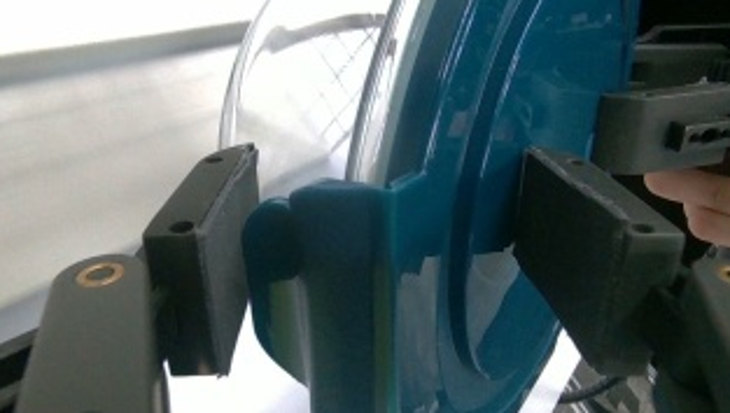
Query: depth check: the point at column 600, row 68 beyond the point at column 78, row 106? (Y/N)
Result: N
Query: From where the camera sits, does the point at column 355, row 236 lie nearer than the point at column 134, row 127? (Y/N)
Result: Y
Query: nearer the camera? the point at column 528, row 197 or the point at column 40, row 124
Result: point at column 528, row 197
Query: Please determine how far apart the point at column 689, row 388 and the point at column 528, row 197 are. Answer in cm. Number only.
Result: 5.0
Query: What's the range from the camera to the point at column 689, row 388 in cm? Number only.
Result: 7.2
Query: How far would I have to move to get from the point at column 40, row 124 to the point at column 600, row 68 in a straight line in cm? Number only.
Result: 31.5
